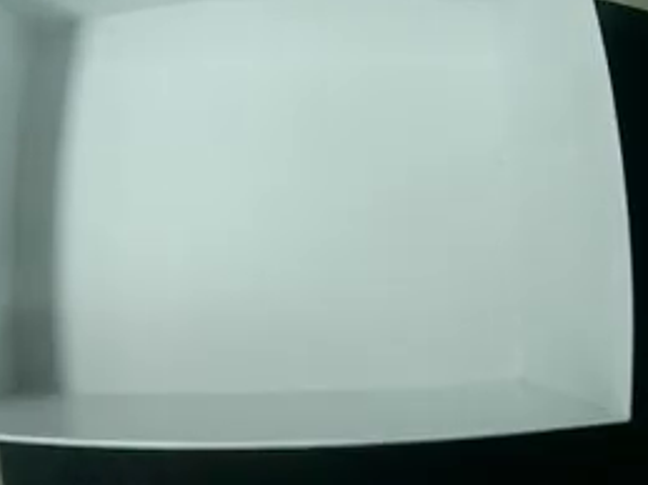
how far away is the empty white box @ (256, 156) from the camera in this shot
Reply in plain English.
In this image, the depth of the empty white box @ (256, 156) is roughly 35.5 cm.
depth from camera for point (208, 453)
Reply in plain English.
Measured from the camera, point (208, 453) is 33.0 cm away.
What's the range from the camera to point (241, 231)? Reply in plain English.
The range from the camera to point (241, 231) is 34.9 cm.
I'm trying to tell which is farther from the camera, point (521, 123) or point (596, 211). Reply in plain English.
Of the pair point (521, 123) and point (596, 211), the one farther out is point (521, 123).
